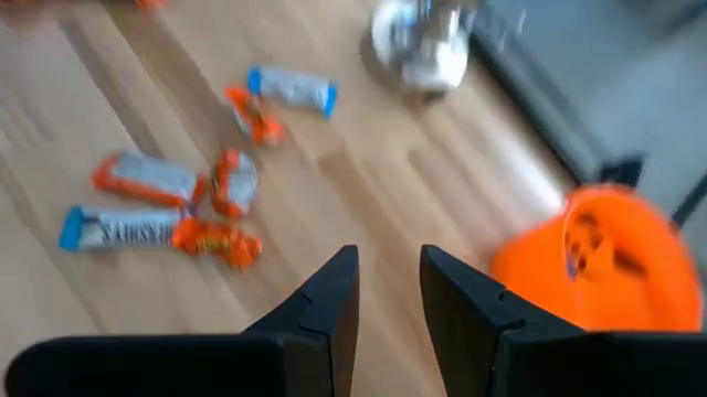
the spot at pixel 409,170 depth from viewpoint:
40.1 cm
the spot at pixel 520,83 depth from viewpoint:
47.4 cm
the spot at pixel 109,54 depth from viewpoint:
34.2 cm
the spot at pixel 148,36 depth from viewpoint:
35.9 cm
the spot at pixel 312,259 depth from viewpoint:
33.8 cm
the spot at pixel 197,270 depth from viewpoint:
30.6 cm
